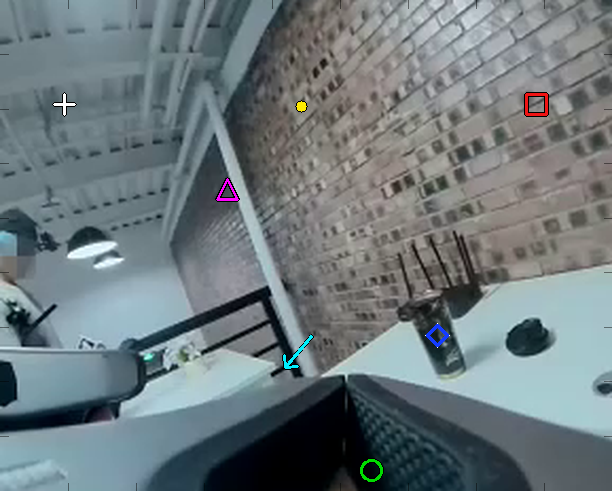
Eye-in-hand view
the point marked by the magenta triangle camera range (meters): 2.7
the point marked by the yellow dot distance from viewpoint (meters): 1.5
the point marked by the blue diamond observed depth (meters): 0.6
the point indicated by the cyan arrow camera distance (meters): 2.2
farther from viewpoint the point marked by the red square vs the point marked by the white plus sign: point marked by the white plus sign
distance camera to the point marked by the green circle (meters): 0.1
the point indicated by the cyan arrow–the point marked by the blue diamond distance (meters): 1.8
